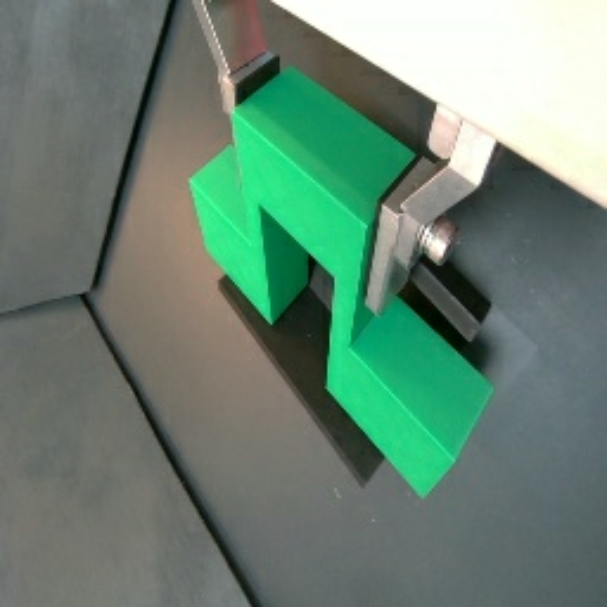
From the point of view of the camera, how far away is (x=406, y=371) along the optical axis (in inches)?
5.81

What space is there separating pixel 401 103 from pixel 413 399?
4.70 inches

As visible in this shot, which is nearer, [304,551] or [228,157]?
[228,157]

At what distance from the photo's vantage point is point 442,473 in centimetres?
13.9

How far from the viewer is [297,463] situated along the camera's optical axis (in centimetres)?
25.0

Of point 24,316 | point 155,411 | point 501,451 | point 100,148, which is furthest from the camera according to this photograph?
point 24,316

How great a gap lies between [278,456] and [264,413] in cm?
2.4

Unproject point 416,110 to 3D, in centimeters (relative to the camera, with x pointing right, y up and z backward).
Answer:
(6.2, 7.5, -19.0)

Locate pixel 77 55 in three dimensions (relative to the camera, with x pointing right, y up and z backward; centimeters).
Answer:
(-16.5, 14.0, -27.5)

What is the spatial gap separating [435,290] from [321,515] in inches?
5.94

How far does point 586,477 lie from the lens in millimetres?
165

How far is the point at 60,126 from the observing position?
29.4 centimetres

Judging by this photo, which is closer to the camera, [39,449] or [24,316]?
[39,449]

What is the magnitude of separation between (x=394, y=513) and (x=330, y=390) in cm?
7.8

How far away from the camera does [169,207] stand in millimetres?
295

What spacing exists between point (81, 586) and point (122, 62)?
0.302 metres

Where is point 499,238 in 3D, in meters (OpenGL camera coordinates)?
(0.096, 0.023, -0.175)

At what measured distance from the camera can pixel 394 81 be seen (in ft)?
0.640

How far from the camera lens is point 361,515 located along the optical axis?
227 millimetres

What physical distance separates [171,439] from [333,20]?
0.976 ft

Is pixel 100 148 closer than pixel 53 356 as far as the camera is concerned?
Yes

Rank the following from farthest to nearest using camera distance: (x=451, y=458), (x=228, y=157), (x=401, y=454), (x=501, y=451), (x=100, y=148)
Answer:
(x=100, y=148), (x=228, y=157), (x=501, y=451), (x=401, y=454), (x=451, y=458)

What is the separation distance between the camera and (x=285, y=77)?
0.144 m
